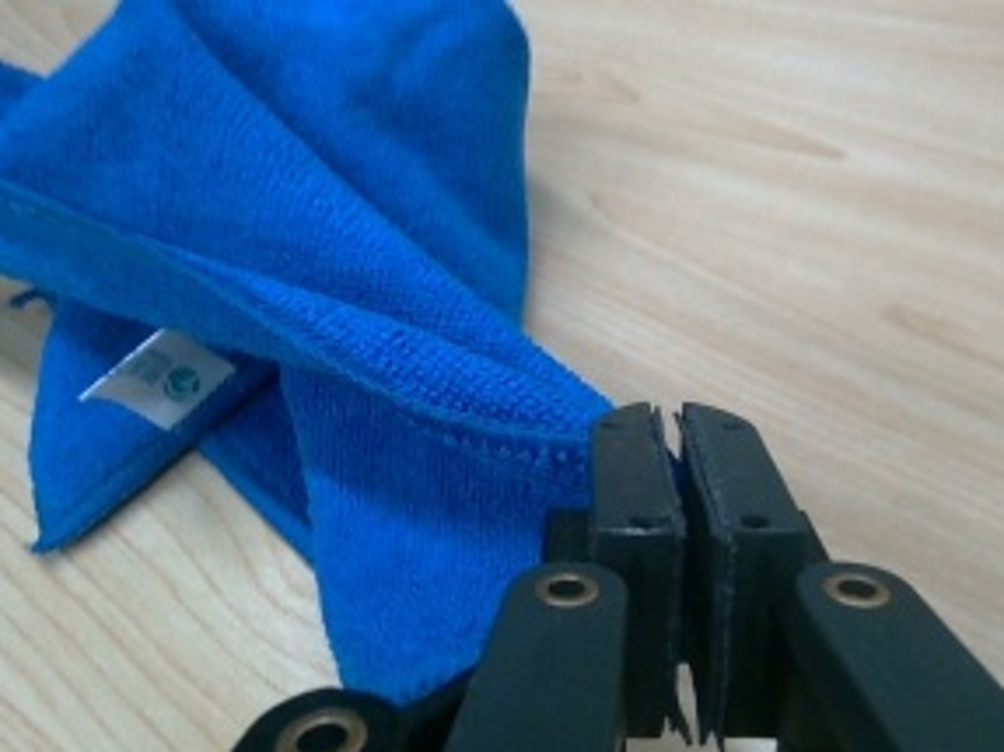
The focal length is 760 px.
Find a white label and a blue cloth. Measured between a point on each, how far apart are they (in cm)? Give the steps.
White label: at (173, 372), depth ≈ 17.2 cm
Blue cloth: at (243, 183), depth ≈ 15.6 cm
Gap in the image plane ≈ 4.5 cm
Depth gap = 17.2 - 15.6 = 1.6 cm
Total distance = √(gap in the image plane² + depth gap²) = √(4.5² + 1.6²) = 4.8 cm
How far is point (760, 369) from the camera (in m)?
0.181
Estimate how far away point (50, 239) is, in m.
0.145
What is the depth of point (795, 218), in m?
0.210
